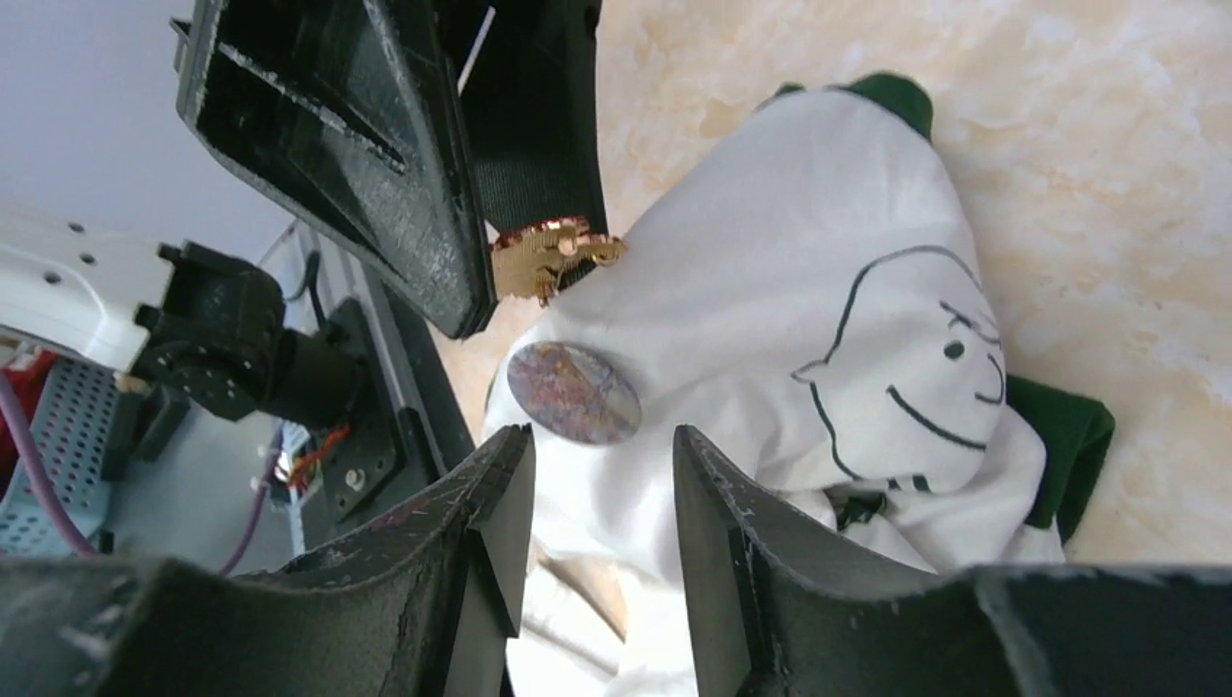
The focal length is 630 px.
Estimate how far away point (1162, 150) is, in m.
0.23
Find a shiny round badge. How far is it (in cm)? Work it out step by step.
Position in the image: (571, 391)
Endpoints: (511, 357), (635, 429)
Apparent size = √((635 - 511)² + (429 - 357)²) = 143 px
Actual size ≈ 4.2 cm
Depth = focal length × actual size / apparent size = 630 × 4.2 / 143 = 18.5 cm
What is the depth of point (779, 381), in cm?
19.6
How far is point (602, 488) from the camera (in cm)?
19.9
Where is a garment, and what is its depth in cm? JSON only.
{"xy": [789, 320], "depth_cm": 19.2}
